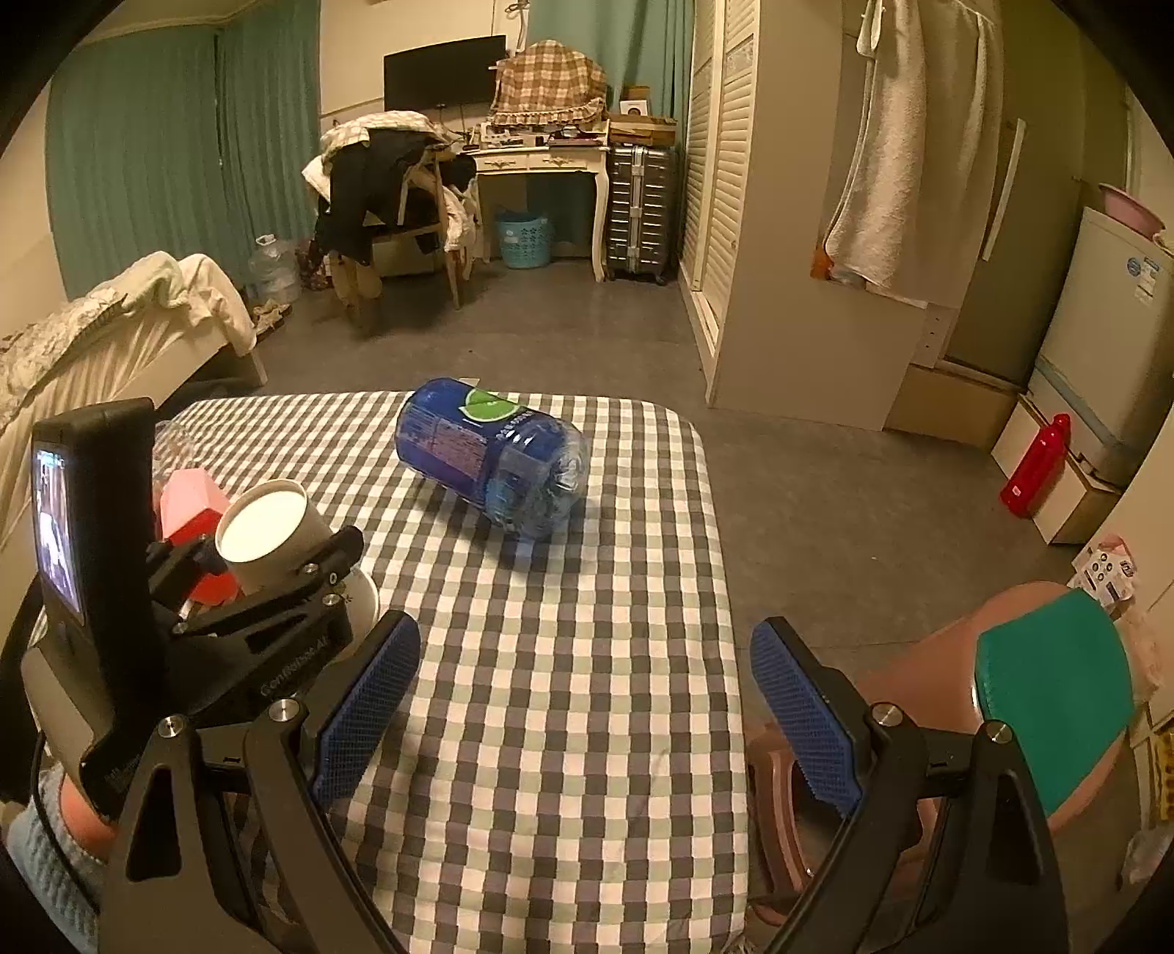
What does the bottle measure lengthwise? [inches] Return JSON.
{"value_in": 4.8}
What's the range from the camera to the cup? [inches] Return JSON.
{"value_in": 6.6}
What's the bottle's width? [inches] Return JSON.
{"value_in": 2.4}
